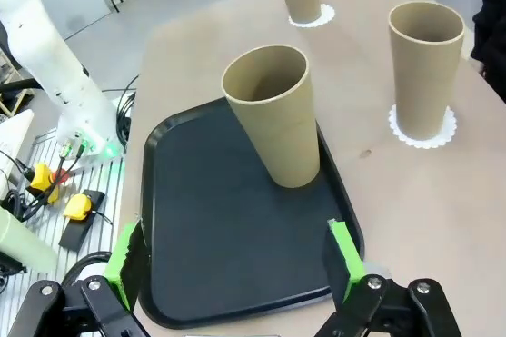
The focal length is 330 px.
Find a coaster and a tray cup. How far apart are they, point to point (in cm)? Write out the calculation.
Coaster: at (447, 126), depth ≈ 36.8 cm
Tray cup: at (275, 113), depth ≈ 28.6 cm
Offset in the image plane ≈ 24.9 cm
Depth offset = 36.8 − 28.6 = 8.2 cm
Total distance = √(offset in the image plane² + depth offset²) = √(24.9² + 8.2²) = 26.2 cm
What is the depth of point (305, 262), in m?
0.329
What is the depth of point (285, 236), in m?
0.357
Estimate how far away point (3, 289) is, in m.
0.601
